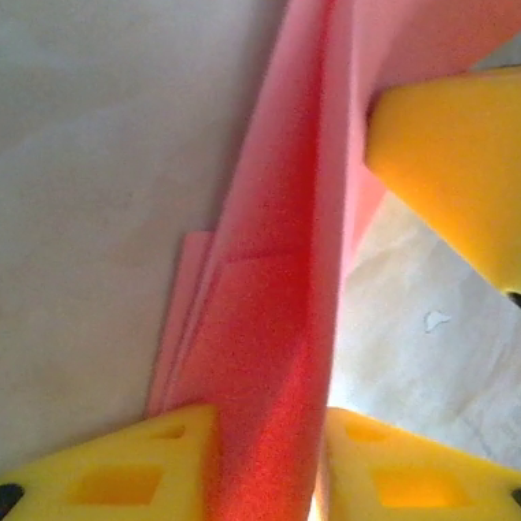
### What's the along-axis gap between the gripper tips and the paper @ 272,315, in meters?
I'd say 0.010m.

